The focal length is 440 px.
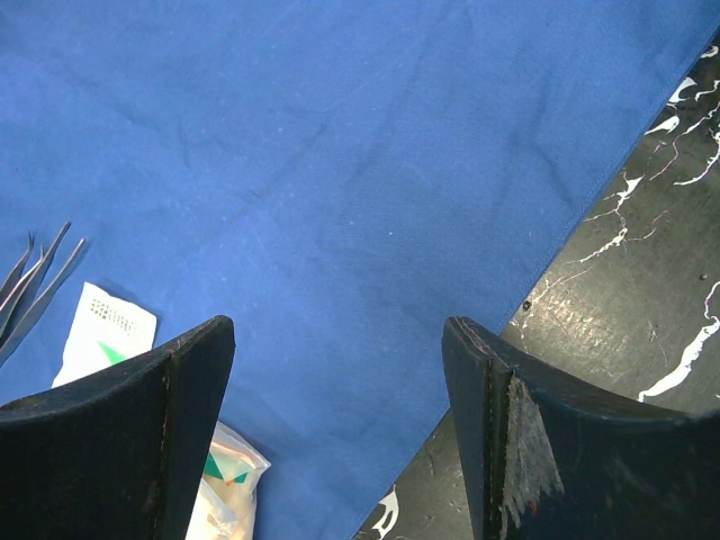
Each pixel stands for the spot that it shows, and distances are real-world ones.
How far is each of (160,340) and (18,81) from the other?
0.217 metres

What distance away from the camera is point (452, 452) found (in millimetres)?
230

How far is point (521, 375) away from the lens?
91 millimetres

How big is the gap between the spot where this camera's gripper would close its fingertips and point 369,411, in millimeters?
102

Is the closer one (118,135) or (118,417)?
(118,417)

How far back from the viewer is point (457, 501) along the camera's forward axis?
0.750 ft

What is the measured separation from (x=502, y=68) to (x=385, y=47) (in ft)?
0.213

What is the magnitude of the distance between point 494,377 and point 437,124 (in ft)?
0.567

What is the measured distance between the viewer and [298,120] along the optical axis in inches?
10.04

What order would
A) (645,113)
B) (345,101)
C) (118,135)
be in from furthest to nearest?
(118,135)
(345,101)
(645,113)

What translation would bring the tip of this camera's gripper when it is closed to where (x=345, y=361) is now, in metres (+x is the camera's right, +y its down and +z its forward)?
(0.000, 0.030, 0.090)

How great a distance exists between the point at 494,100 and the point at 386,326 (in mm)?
131

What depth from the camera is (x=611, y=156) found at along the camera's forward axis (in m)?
0.214

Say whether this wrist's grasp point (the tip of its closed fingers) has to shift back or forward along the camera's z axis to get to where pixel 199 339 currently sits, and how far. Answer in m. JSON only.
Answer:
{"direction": "back", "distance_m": 0.034}

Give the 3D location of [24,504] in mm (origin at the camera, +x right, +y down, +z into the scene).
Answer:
(-44, 30, 57)

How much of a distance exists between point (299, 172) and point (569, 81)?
14.9 cm

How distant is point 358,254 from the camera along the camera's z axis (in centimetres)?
24.1

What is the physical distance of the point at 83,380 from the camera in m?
0.088

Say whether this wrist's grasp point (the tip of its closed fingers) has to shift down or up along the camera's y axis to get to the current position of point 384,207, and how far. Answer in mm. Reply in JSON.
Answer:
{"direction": "up", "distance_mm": 53}

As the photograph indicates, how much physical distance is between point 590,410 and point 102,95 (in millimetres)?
335

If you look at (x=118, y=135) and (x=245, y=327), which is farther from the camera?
(x=118, y=135)

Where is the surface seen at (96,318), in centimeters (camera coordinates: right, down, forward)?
(-16.5, 2.8, 27.3)

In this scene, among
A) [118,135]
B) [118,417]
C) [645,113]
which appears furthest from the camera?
[118,135]

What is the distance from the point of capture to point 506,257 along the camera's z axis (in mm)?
223

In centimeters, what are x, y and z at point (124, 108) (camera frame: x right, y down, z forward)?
(-15.4, -10.8, 28.6)

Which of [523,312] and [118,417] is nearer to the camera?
[118,417]

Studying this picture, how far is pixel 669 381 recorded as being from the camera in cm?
20.8
